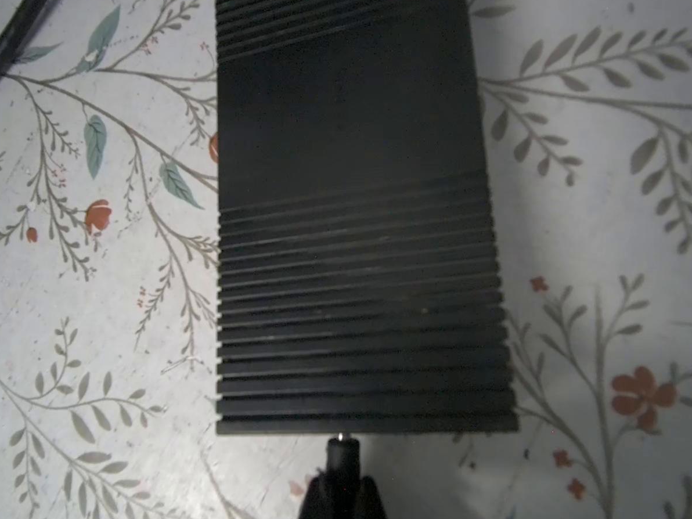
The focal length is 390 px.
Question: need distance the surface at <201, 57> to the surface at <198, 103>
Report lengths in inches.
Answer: approximately 0.6 inches

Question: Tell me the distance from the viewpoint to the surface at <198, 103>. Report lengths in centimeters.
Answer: approximately 13.9 centimeters

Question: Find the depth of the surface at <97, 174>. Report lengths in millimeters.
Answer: approximately 145 millimeters

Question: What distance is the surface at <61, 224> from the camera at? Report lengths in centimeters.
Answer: approximately 14.5 centimeters

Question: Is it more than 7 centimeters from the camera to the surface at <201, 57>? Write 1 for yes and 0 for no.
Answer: 1

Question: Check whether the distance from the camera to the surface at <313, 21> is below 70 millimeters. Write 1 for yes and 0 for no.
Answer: 0

